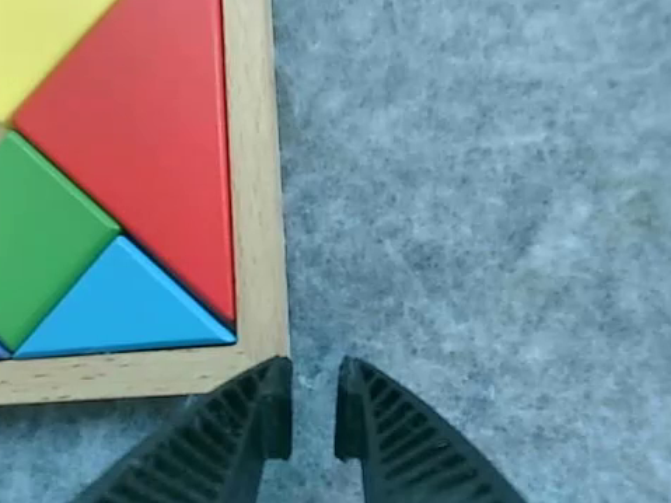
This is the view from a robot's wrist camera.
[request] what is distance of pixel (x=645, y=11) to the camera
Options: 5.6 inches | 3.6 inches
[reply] 5.6 inches
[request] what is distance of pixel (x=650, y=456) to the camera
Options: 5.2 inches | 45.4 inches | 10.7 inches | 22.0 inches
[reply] 5.2 inches
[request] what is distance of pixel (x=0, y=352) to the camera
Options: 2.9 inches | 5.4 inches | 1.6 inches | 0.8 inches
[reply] 5.4 inches
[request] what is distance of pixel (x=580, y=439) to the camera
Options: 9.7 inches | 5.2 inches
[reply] 5.2 inches
